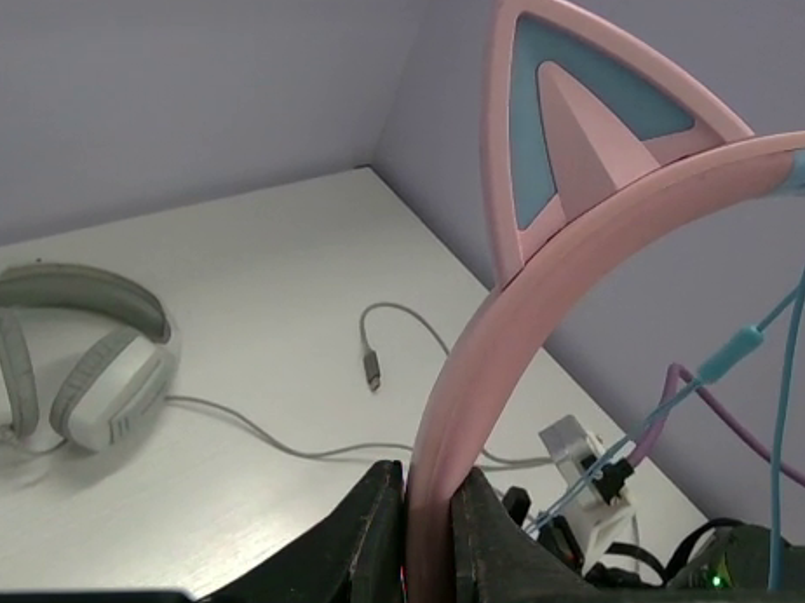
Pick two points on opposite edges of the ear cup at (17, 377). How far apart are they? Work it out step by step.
Actual size ≈ 10.2 cm
Endpoints: (1, 309), (31, 433)
Apparent size = sqrt((31 - 1)^2 + (433 - 309)^2) = 128 px
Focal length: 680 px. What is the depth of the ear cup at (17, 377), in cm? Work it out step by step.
Distance from the camera = focal length * actual size / apparent size = 680 * 10.2 / 128 = 54.2 cm
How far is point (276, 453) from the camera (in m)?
0.663
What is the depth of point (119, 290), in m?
0.657
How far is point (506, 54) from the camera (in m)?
0.117
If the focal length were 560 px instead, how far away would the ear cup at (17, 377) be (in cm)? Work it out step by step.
Distance from the camera = focal length * actual size / apparent size = 560 * 10.2 / 128 = 44.6 cm
